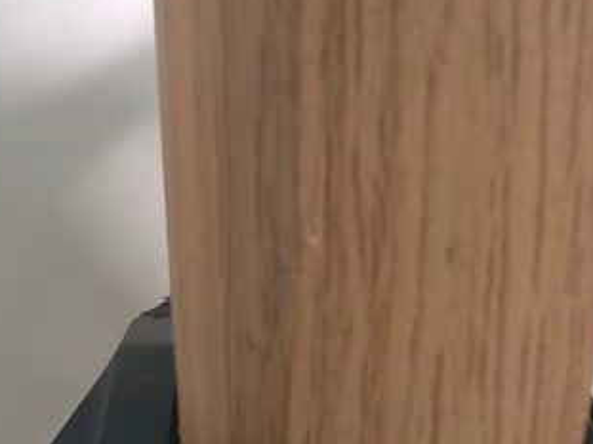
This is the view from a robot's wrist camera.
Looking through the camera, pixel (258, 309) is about 0.054 m away.
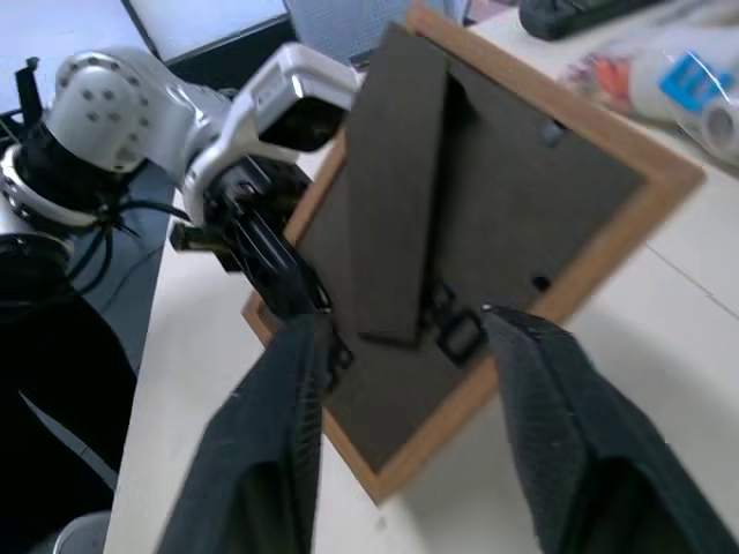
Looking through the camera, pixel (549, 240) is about 0.139 m away.
